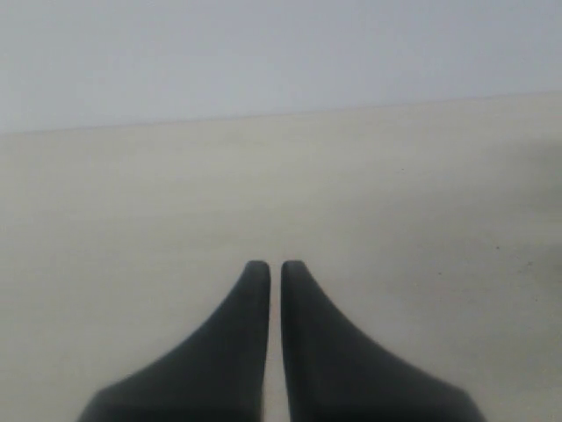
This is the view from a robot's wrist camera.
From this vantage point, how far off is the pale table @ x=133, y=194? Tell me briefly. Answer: Looks like 50.8cm.
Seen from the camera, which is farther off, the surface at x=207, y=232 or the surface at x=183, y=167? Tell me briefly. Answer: The surface at x=183, y=167 is farther.
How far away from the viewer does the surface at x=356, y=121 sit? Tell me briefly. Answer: It's roughly 62.6cm from the lens.
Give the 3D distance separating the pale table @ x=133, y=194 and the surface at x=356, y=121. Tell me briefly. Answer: approx 32.4cm
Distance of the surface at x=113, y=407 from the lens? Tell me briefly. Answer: About 5.1cm.
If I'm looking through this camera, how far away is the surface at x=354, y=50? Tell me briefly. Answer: Roughly 61.0cm from the viewpoint.
